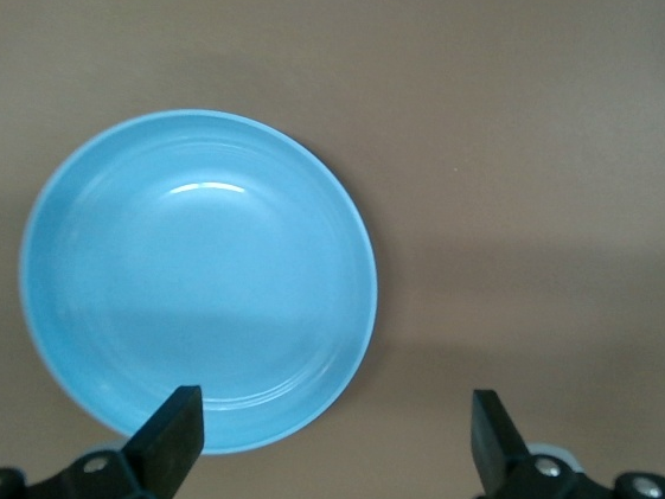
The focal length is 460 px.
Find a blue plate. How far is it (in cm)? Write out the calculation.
Location: (197, 277)
Edges: (22, 240), (375, 319)
Size in pixels = √((375 − 22)² + (319 − 240)²) = 362 px
Actual size ≈ 20.3 cm
Depth = focal length × actual size ÷ size in pixels = 460 × 20.3 ÷ 362 = 25.8 cm
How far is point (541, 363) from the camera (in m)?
0.29
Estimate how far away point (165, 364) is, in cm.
28.2
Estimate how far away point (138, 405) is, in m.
0.28
